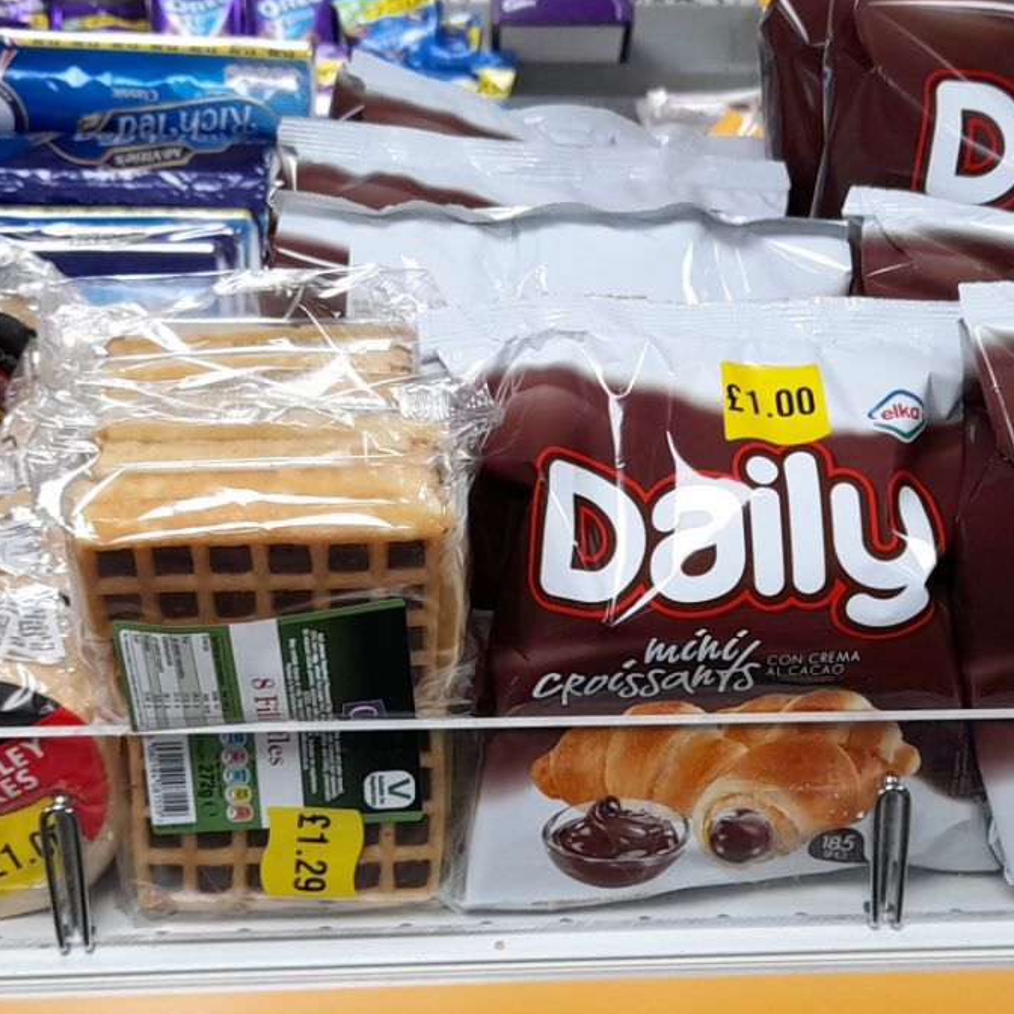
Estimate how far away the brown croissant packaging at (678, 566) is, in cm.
93.8
